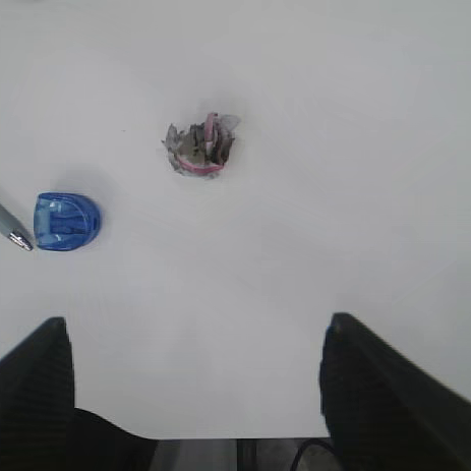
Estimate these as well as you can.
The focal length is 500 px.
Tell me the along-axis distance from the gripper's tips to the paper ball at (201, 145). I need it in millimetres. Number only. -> 178
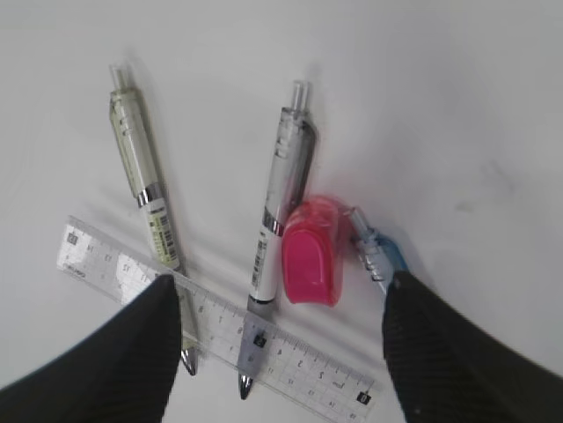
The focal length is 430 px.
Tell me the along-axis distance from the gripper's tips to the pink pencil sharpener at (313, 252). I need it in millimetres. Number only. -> 28
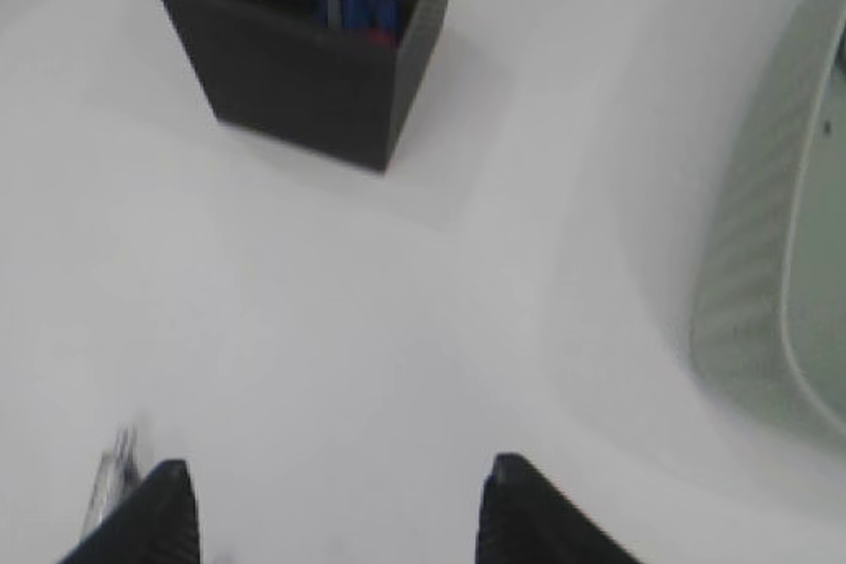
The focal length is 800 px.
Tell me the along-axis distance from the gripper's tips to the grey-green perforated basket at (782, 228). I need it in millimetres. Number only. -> 104
